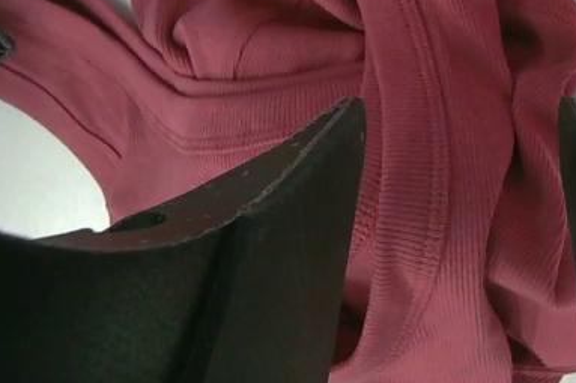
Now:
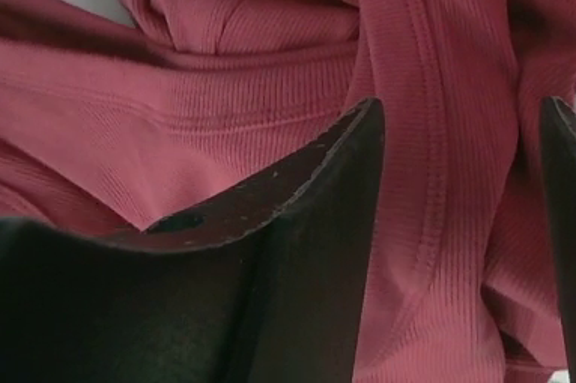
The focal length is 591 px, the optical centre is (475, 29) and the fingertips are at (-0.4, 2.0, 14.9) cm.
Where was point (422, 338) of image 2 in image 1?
[432, 335]
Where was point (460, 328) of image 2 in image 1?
[467, 323]
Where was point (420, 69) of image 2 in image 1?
[421, 83]
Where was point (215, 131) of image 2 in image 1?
[235, 148]
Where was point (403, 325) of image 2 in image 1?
[414, 321]
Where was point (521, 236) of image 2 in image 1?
[519, 232]
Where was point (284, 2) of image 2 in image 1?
[296, 28]
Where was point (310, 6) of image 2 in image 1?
[320, 31]
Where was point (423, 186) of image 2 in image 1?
[427, 187]
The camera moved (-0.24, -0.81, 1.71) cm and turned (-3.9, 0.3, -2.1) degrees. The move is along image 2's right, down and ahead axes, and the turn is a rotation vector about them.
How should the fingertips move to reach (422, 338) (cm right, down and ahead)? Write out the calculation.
Same point in image 1: (432, 335)
Lens distortion: small
Corrected for the turn = (432, 335) rotated by (3.9, -0.3, 2.1) degrees = (420, 284)
Shift in y = 284 - 338 = -54 px
Pixels from centre = 284 - 29 = 255 px
Depth = (focal length * move down - pixels from centre * move ahead) / shift = (591 * (-0.81) - 255 * 1.71) / (-54) = (-478.71 - 436.05) / (-54) = -914.76 / (-54) = 16.9 cm
Right of the camera = (x - centre x) * depth / focal length = (422 - 475) * 16.9 / 591 = -1.5 cm
Down from the camera = (y - centre y) * depth / focal length = (338 - 29) * 16.9 / 591 = 8.8 cm
Offset = (right, down, depth) - fingertips = (-1.5, 8.8, 16.9) - (-0.4, 2.0, 14.9) = (-1.1, 6.8, 2.0) cm
Would closing now pinch that exact spot? no
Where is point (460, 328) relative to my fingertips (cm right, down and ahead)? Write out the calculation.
Same point in image 1: (467, 323)
Lens distortion: small
Corrected for the turn = (467, 323) rotated by (3.9, -0.3, 2.1) degrees = (454, 274)
Shift in y = 274 - 328 = -54 px
Pixels from centre = 274 - 29 = 245 px
Depth = (focal length * move down - pixels from centre * move ahead) / shift = (591 * (-0.81) - 245 * 1.71) / (-54) = (-478.71 - 418.95) / (-54) = -897.66 / (-54) = 16.6 cm
Right of the camera = (x - centre x) * depth / focal length = (460 - 475) * 16.6 / 591 = -0.4 cm
Down from the camera = (y - centre y) * depth / focal length = (328 - 29) * 16.6 / 591 = 8.4 cm
Offset = (right, down, depth) - fingertips = (-0.4, 8.4, 16.6) - (-0.4, 2.0, 14.9) = (0.0, 6.4, 1.7) cm
Would closing now pinch that exact spot? no
